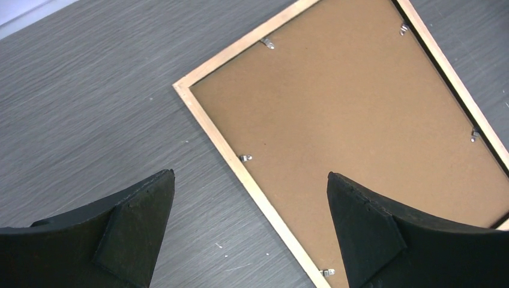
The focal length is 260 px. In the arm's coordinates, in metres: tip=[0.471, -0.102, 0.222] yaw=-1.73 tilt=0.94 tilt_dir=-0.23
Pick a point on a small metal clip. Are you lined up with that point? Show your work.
Small metal clip: at (266, 40)
Going straight down, the gripper lands at: (239, 169)
Gap right in the picture ≈ 0.035 m
Gap up in the picture ≈ 0.172 m
Picture right, in the arm's axes = (cos(yaw), sin(yaw)) = (cos(-1.73), sin(-1.73)) = (-0.159, -0.987)
Picture up, in the arm's axes = (-sin(yaw), cos(yaw)) = (0.987, -0.159)
Move = gap right × picture right + gap up × picture up = 0.035 × (-0.159, -0.987) + 0.172 × (0.987, -0.159) = (0.164, -0.062) m
New position = tip + move = (0.471, -0.102) + (0.164, -0.062) = (0.635, -0.164) m
Distance to move = √(0.164² + (-0.062)²) = 0.175 m
Lined up (within 0.02 m)? 0.175 ≥ 0.02, so no
